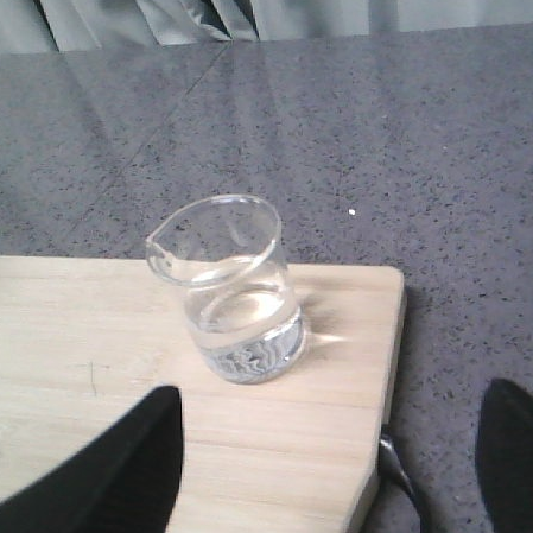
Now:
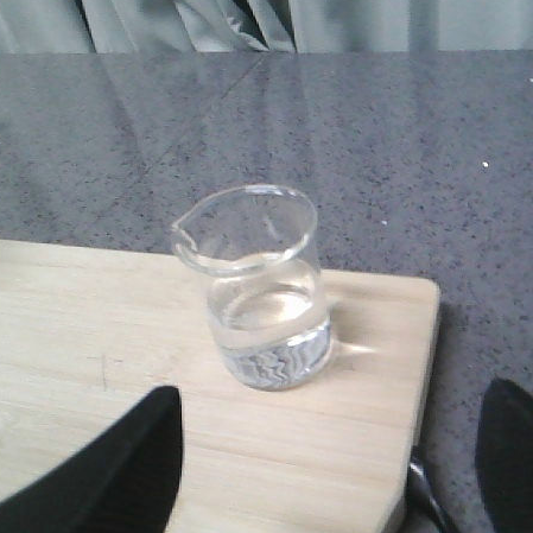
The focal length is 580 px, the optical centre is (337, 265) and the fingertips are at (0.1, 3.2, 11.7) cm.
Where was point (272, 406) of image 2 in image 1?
[251, 398]
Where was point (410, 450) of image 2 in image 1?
[380, 428]
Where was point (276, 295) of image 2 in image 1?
[250, 295]
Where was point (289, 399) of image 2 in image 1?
[266, 391]
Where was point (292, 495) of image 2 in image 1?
[273, 478]
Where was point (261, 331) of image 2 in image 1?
[236, 332]
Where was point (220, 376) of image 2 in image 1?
[202, 375]
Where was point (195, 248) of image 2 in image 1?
[168, 260]
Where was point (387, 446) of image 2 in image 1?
[359, 427]
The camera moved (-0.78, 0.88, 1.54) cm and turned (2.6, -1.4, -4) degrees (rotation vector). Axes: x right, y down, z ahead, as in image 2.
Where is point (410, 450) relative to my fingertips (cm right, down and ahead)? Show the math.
In image 1: (380, 428)
Lens distortion: small
With the camera's turn undone = (380, 428) rotated by (-2.6, 1.4, 4) degrees = (382, 460)
Parallax in x = 382 - 410 = -28 px
Pixels from centre = 382 - 337 = 45 px
Depth = (focal length · move right - pixels from centre · move ahead) / parallax = (580 · (-0.78) - 45 · 1.54) / (-28) = (-452.4 - 69.3) / (-28) = -521.7 / (-28) = 18.6 cm
Right of the camera = (x - centre x) · depth / focal length = (410 - 337) · 18.6 / 580 = 2.3 cm
Down from the camera = (y - centre y) · depth / focal length = (450 - 265) · 18.6 / 580 = 5.9 cm
Offset = (right, down, depth) - fingertips = (2.3, 5.9, 18.6) - (0.1, 3.2, 11.7) = (2.2, 2.7, 6.9) cm
Would the fingertips close on that exact spot? no
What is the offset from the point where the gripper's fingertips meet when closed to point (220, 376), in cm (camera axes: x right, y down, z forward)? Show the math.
In image 1: (202, 375)
Lens distortion: small, but the shift is too small to rely on once the turn is undone
Estimated depth ≈ 22.1 cm
Right of the camera = (x - centre x) · depth / focal length = (220 - 337) · 22.1 / 580 = -4.5 cm
Down from the camera = (y - centre y) · depth / focal length = (376 - 265) · 22.1 / 580 = 4.2 cm
Offset = (right, down, depth) - fingertips = (-4.5, 4.2, 22.1) - (0.1, 3.2, 11.7) = (-4.6, 1.0, 10.4) cm
Would the fingertips close on that exact spot? no
